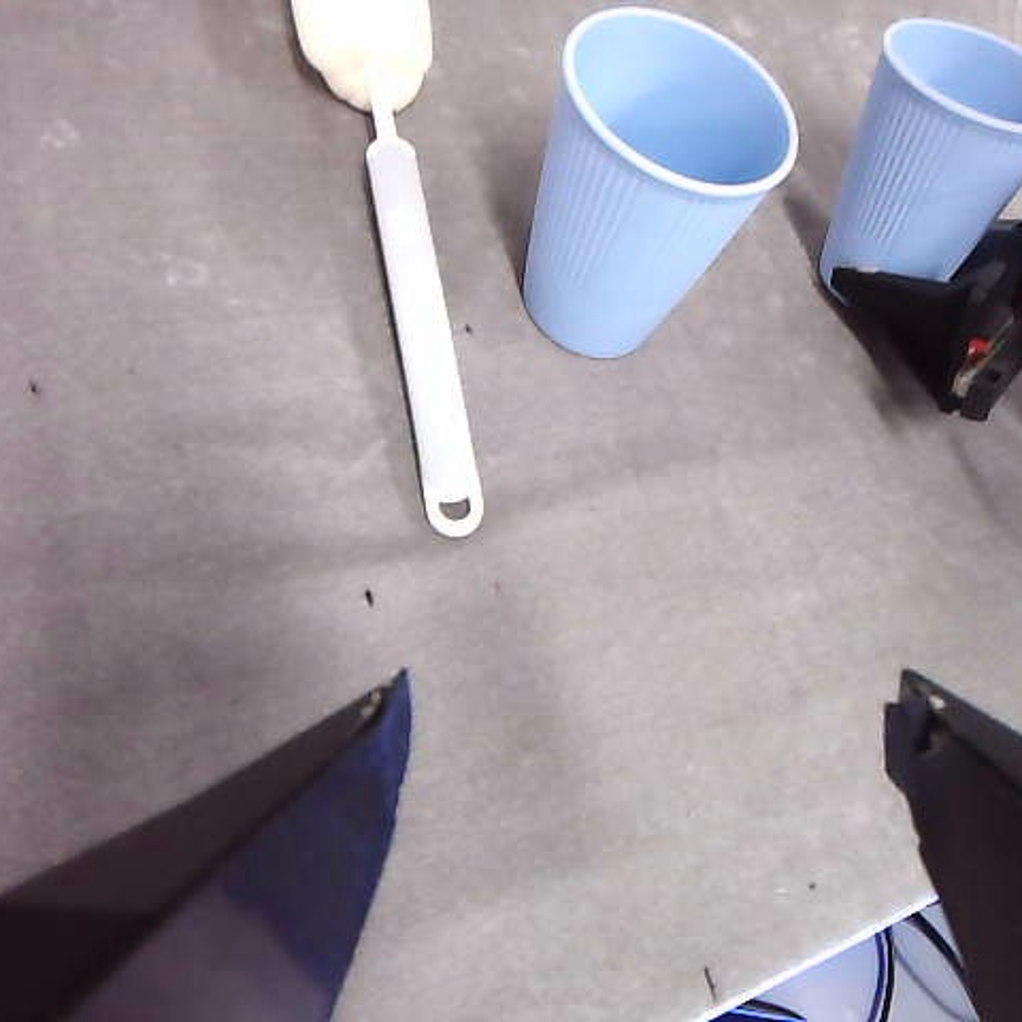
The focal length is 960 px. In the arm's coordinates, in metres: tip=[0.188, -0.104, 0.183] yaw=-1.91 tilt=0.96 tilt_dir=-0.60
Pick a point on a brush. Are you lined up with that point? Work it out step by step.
Brush: at (414, 320)
Spot straight below the gripper: (437, 920)
Offset right in the picture ≈ -0.035 m
Offset up in the picture ≈ 0.195 m
Picture right, in the arm's axes = (cos(yaw), sin(yaw)) = (cos(-1.91), sin(-1.91)) = (-0.333, -0.943)
Picture up, in the arm's axes = (-sin(yaw), cos(yaw)) = (0.943, -0.333)
Move = offset right * picture right + offset up * picture up = -0.035 * (-0.333, -0.943) + 0.195 * (0.943, -0.333) = (0.196, -0.032) m
Goal = tip + move = (0.188, -0.104) + (0.196, -0.032) = (0.384, -0.136) m
Length of the move = sqrt(0.196^2 + (-0.032)^2) = 0.199 m
Lined up (within 0.02 m)? 0.199 >= 0.02, so no
